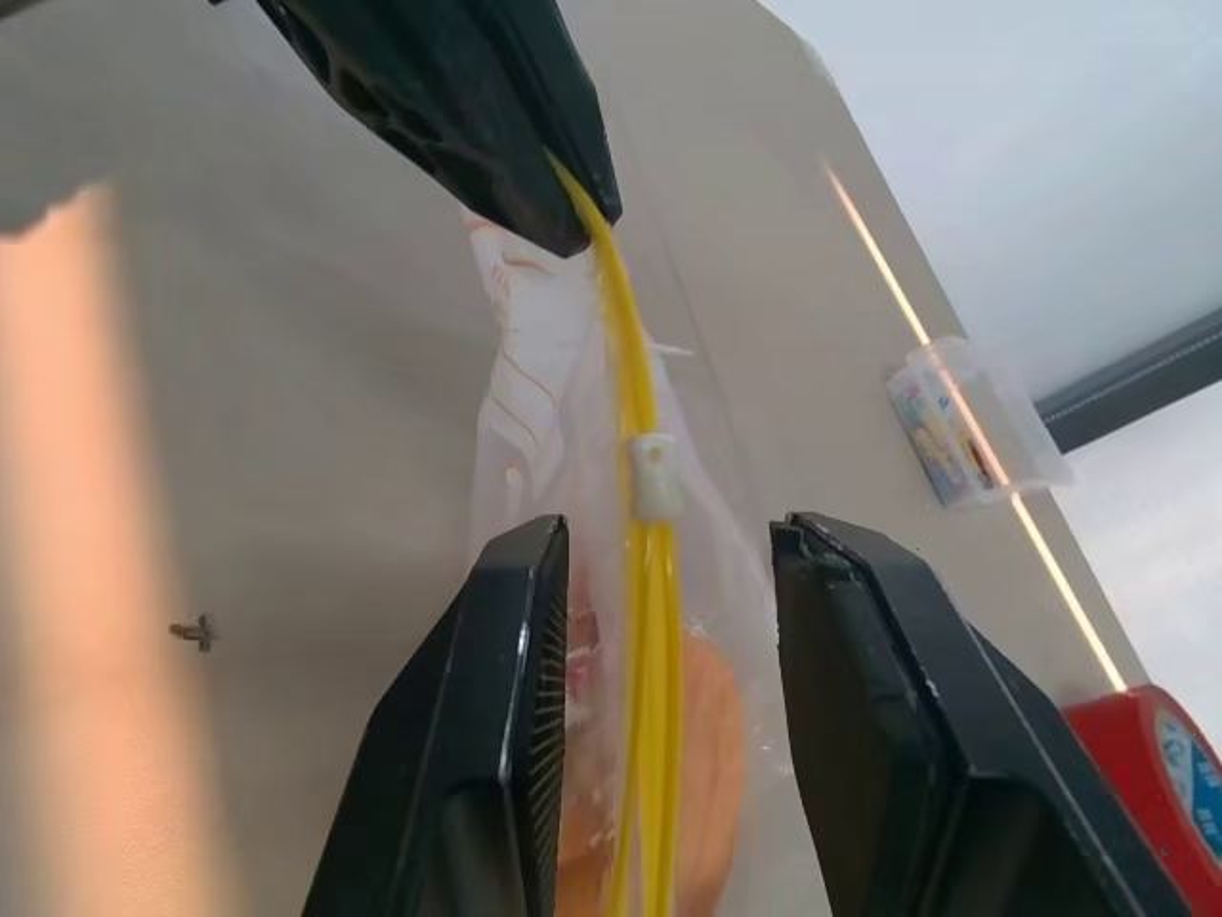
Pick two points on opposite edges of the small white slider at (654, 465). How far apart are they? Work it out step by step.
True size ≈ 1.1 cm
Edges: (652, 434), (660, 522)
Size in pixels = √((660 - 652)² + (522 - 434)²) = 88 px
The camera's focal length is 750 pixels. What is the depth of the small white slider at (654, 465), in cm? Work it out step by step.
Distance from the camera = focal length × true size / size in pixels = 750 × 1.1 / 88 = 9.4 cm
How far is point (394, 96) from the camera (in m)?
0.10
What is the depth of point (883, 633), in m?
0.07
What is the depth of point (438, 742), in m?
0.06
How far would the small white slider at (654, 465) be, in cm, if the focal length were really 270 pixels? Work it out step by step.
Distance from the camera = focal length × true size / size in pixels = 270 × 1.1 / 88 = 3.4 cm
